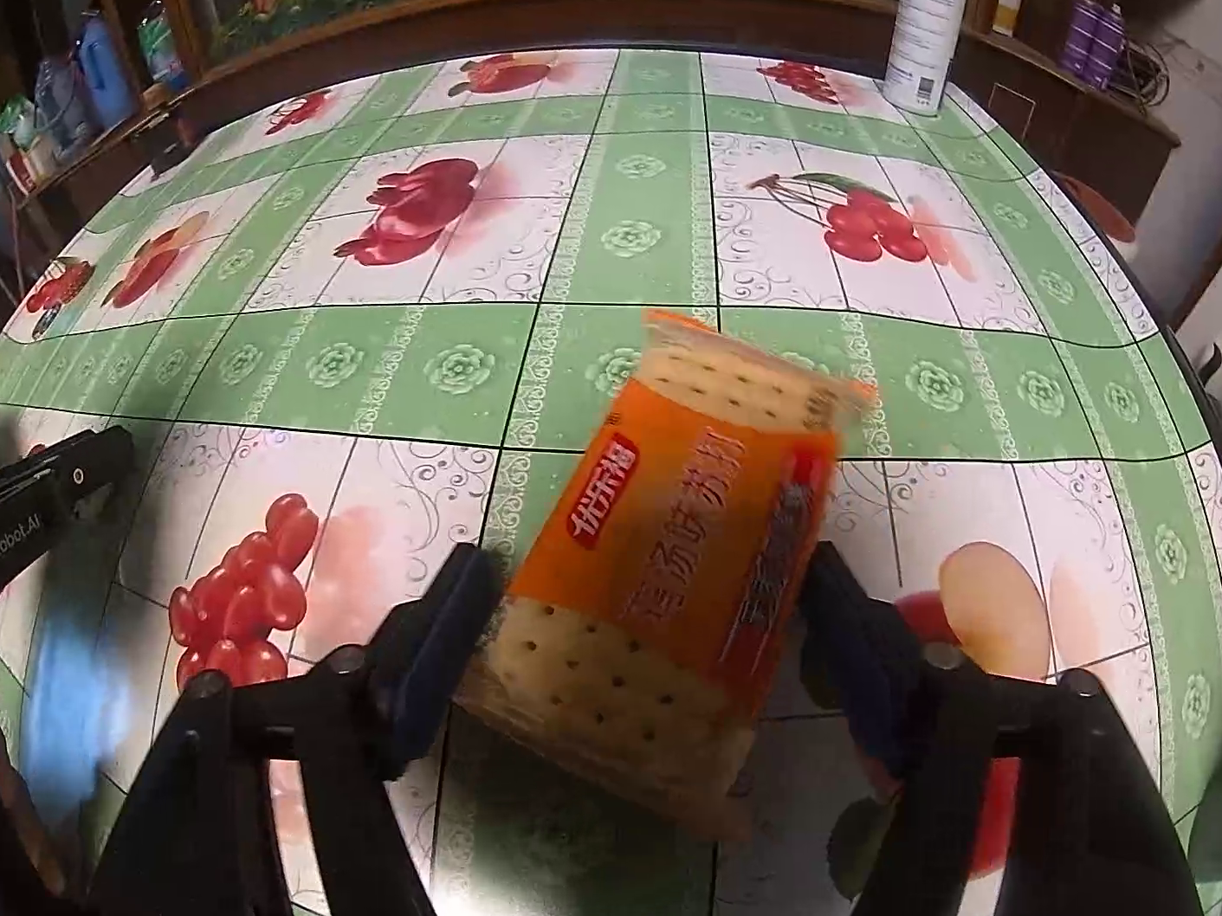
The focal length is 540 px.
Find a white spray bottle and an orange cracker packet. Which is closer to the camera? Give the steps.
White spray bottle: at (927, 23), depth ≈ 24.2 cm
Orange cracker packet: at (671, 535), depth ≈ 10.5 cm
Comparison: 10.5 < 24.2
Closer: orange cracker packet
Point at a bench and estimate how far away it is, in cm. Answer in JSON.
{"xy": [627, 232], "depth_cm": 19.8}
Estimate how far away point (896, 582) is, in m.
0.117
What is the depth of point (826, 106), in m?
0.286
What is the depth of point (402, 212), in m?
0.214
